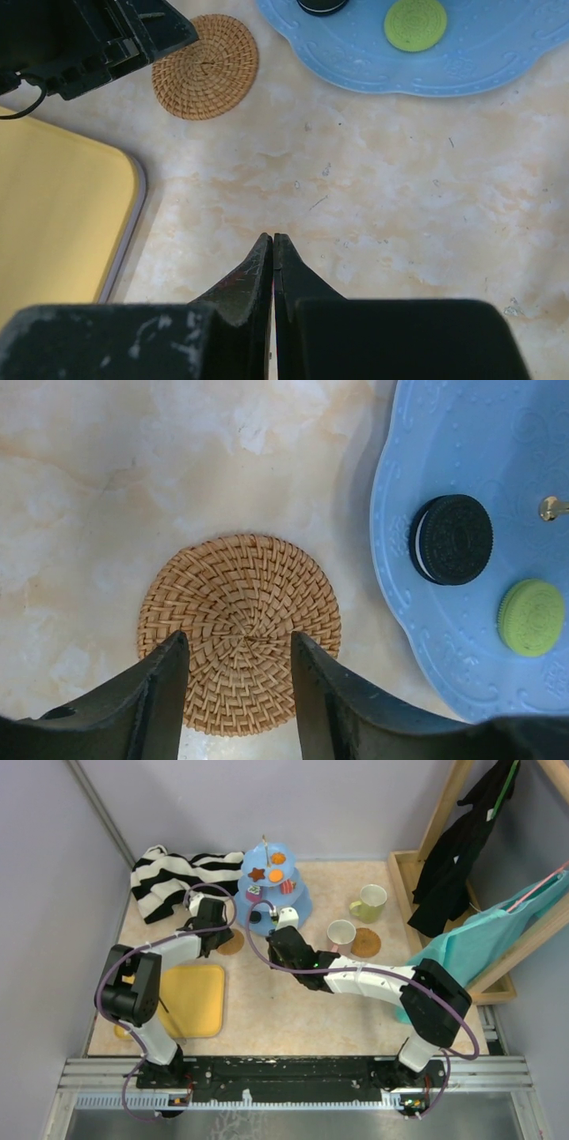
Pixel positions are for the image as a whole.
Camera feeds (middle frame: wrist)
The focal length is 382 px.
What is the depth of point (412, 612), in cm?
19.4
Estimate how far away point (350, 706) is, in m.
0.078
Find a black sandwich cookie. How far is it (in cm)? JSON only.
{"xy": [451, 540], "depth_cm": 19.0}
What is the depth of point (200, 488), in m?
0.170
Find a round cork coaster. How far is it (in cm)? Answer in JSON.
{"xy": [239, 631], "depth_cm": 17.8}
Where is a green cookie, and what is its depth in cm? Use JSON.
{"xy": [531, 617], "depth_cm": 21.7}
